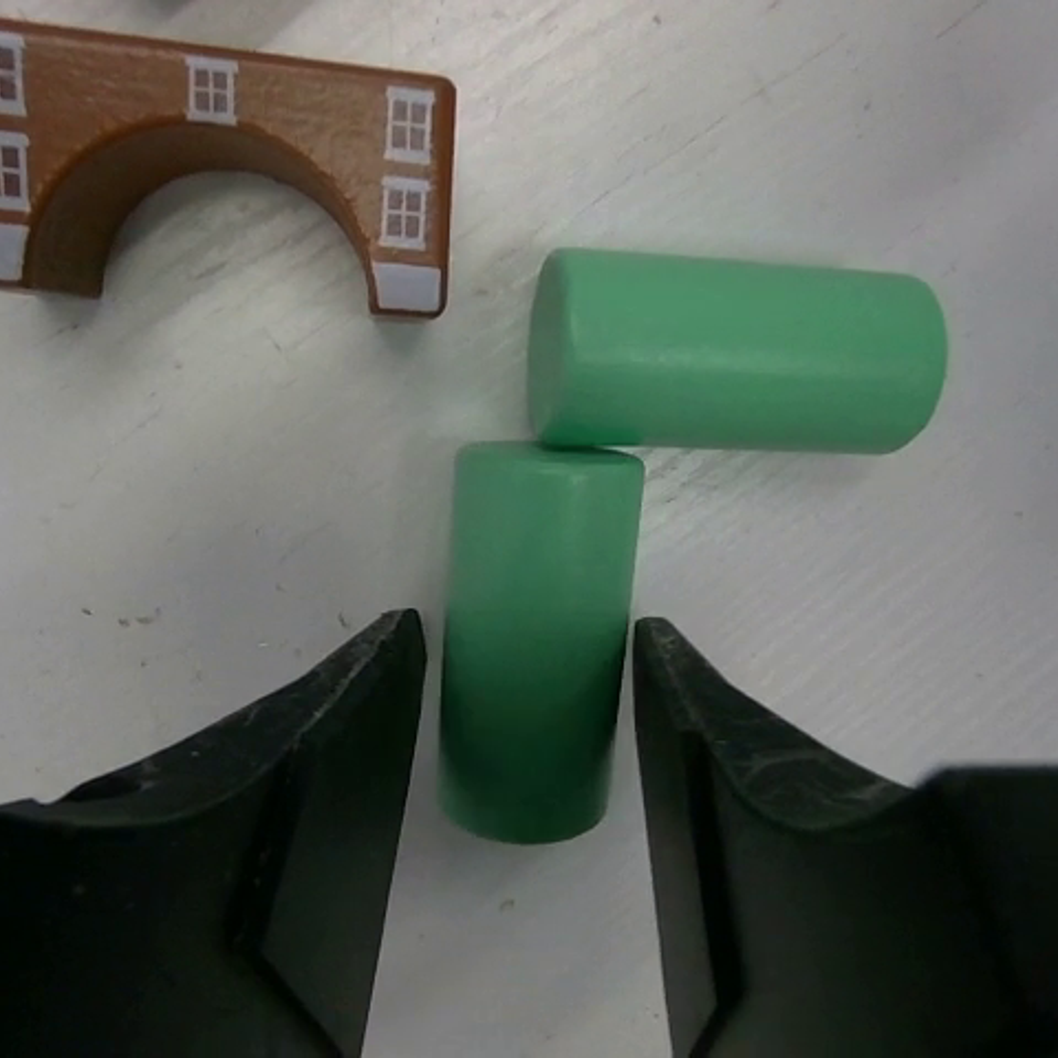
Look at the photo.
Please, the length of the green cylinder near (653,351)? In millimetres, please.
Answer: 63 mm
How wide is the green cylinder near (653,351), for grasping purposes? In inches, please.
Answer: 1.1 in
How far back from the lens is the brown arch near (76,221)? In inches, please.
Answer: 4.4 in
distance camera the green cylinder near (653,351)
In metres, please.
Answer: 0.121 m
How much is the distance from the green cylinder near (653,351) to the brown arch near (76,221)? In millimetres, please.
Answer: 78 mm
